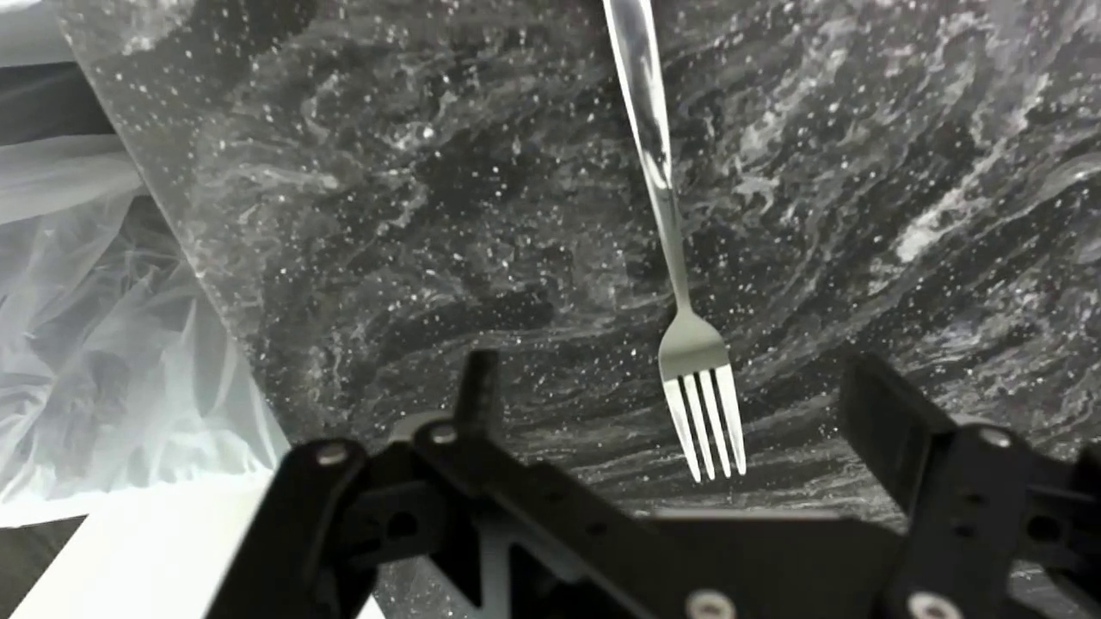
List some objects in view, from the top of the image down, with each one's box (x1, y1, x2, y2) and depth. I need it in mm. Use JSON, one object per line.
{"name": "silver metal fork", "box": [604, 0, 746, 482], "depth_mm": 246}
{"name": "clear plastic bag", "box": [0, 138, 287, 526], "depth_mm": 570}

